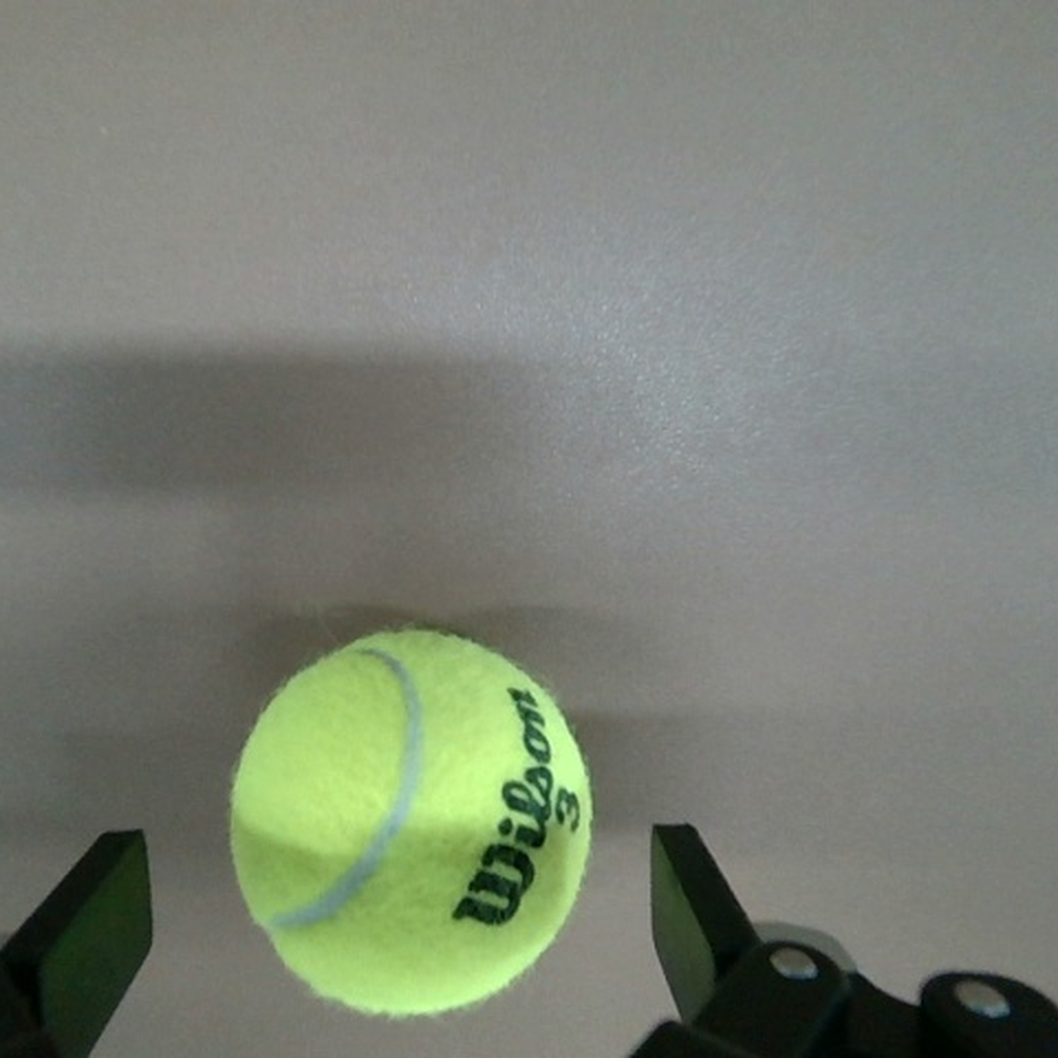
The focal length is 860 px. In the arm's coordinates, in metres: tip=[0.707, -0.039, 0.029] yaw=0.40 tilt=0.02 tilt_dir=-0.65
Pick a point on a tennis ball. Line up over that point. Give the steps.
Tennis ball: at (415, 810)
Where the gripper would land: (401, 843)
Error right in the picture ≈ 0.003 m
Error up in the picture ≈ 0.017 m
Picture right, in the arm's axes = (cos(yaw), sin(yaw)) = (cos(0.40), sin(0.40)) = (0.921, 0.389)
Picture up, in the arm's axes = (-sin(yaw), cos(yaw)) = (-0.389, 0.921)
Move = error right · picture right + error up · picture up = 0.003 · (0.921, 0.389) + 0.017 · (-0.389, 0.921) = (-0.004, 0.017) m
Target = tip + move = (0.707, -0.039) + (-0.004, 0.017) = (0.703, -0.022) m
Length of the move = √((-0.004)² + 0.017²) = 0.017 m
Already lined up (within 0.02 m)? 0.017 < 0.02, so yes
